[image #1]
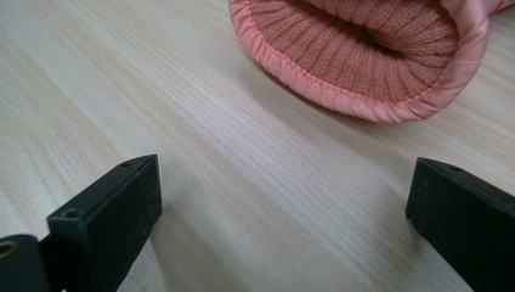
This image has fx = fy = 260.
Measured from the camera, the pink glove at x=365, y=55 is 99 mm away.
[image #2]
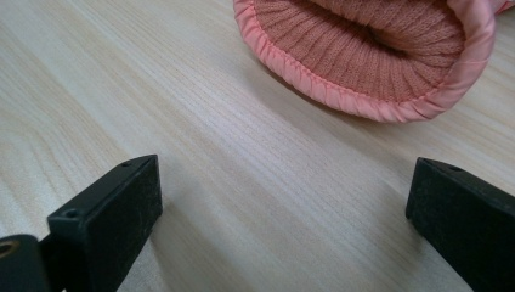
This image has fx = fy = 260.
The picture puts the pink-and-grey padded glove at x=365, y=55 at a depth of 99 mm.
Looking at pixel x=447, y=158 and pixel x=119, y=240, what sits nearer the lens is pixel x=119, y=240.
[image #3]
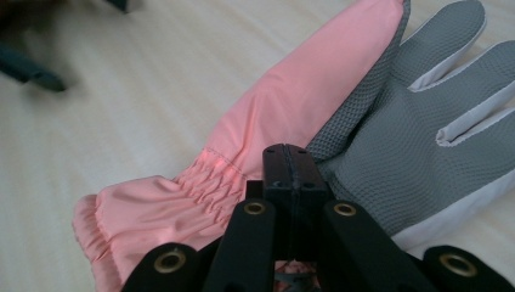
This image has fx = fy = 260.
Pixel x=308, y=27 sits 178 mm from the camera.
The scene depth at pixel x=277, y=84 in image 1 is 125 mm.
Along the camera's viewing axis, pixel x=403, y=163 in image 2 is 107 mm out.
